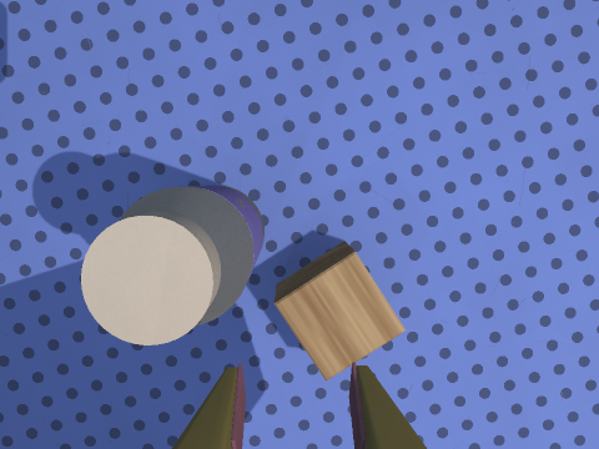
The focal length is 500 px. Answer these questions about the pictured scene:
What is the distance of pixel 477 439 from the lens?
0.236 meters

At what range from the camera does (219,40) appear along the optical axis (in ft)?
0.716

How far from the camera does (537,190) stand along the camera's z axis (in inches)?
8.93

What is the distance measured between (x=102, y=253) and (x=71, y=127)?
0.132 m

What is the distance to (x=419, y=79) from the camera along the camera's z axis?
22.2 centimetres

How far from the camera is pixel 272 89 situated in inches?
8.68

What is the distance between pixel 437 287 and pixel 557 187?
70 mm

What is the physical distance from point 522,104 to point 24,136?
8.76 inches

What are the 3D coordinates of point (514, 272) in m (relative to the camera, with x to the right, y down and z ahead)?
(0.099, 0.022, 0.230)

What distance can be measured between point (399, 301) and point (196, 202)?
126 mm

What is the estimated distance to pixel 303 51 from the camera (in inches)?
8.64

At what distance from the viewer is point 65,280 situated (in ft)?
0.741

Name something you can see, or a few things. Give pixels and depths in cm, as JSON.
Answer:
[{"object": "block", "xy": [336, 311], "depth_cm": 19.2}, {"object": "bottle", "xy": [172, 262], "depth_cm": 11.3}]

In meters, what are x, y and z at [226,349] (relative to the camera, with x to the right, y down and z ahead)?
(-0.034, 0.058, 0.230)

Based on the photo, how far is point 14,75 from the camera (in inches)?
8.58
